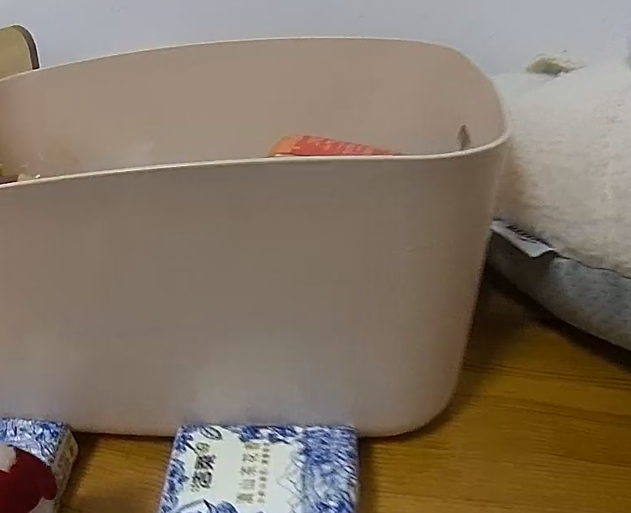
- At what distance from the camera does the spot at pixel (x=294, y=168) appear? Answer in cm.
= 15.2
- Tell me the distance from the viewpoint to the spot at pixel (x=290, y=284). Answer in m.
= 0.173
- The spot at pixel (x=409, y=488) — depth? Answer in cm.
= 20.1
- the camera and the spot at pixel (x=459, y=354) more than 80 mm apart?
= Yes.
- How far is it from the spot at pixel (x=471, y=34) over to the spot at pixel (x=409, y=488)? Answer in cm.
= 36.6
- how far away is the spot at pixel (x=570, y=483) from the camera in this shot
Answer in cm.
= 19.8
